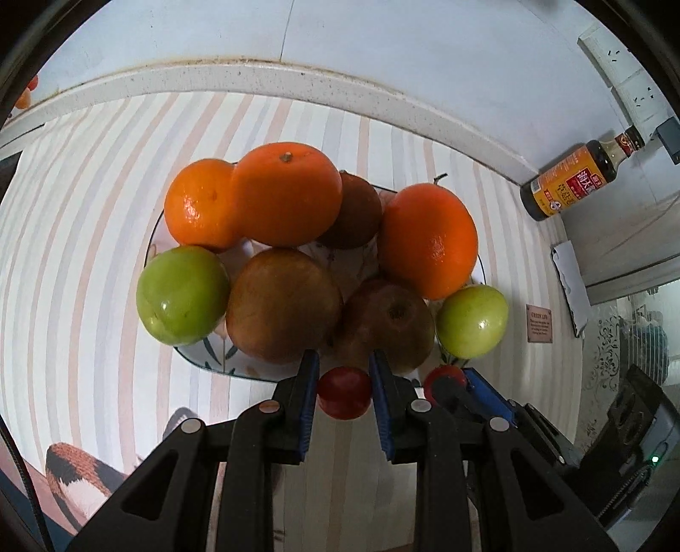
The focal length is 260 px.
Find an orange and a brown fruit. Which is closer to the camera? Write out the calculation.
Orange: at (428, 232), depth ~ 15.2 cm
Brown fruit: at (284, 307), depth ~ 11.9 cm
Depths: 11.9 < 15.2
Answer: brown fruit
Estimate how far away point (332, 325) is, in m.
0.14
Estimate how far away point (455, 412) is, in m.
0.13
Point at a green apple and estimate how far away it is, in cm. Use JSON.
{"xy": [182, 286], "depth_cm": 11.0}
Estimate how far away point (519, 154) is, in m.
0.28
